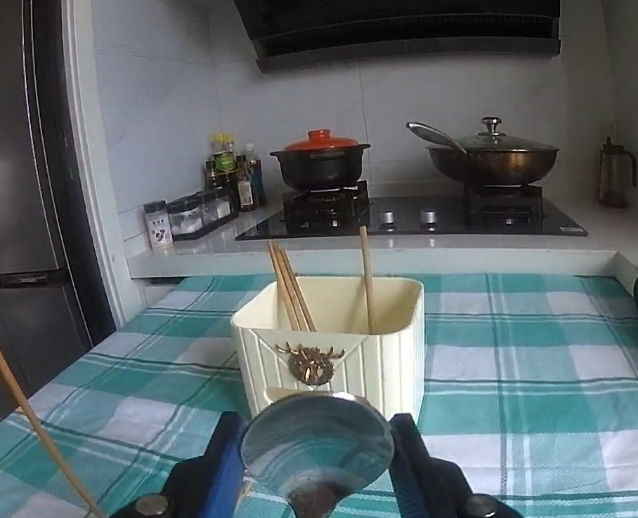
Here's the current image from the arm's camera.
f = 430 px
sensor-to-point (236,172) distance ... 130.2 centimetres
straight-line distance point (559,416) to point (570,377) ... 8.0 centimetres
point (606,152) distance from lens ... 98.0 centimetres
